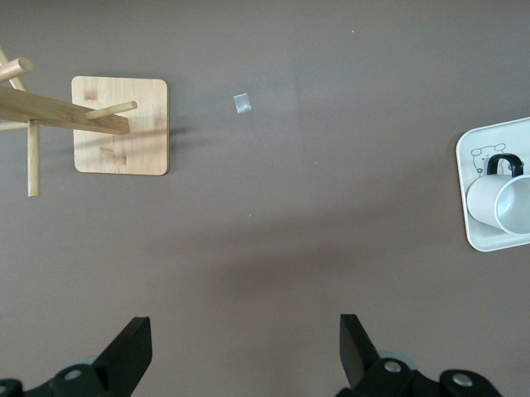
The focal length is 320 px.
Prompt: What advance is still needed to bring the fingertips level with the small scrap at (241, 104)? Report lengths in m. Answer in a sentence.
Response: The approach-axis offset between the TCP and the small scrap at (241, 104) is 0.393 m.

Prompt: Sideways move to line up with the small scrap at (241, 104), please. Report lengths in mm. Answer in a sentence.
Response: To line the gripper up with the small scrap at (241, 104), it needs to move 34 mm to the left.

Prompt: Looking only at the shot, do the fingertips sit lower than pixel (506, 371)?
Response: No.

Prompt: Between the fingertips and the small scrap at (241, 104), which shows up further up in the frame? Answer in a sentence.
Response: In the frame, the small scrap at (241, 104) appears further up.

